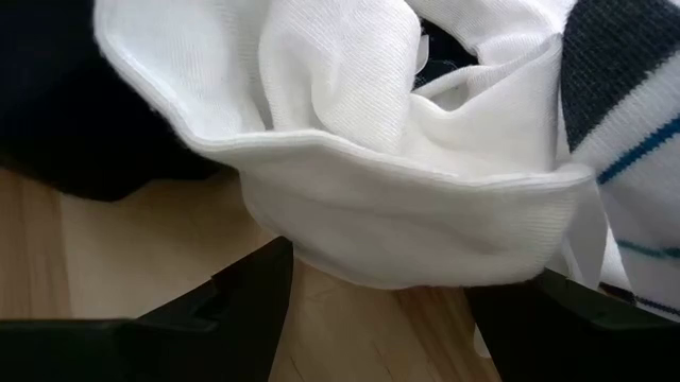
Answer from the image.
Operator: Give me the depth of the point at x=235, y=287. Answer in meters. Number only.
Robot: 0.070
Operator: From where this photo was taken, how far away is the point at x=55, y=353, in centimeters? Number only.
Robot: 3.5
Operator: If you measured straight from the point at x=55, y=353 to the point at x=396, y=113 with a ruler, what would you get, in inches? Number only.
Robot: 2.4
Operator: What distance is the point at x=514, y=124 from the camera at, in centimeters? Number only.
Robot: 6.3
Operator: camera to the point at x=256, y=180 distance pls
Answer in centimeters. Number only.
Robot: 7.6
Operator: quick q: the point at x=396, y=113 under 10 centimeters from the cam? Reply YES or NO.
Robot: YES
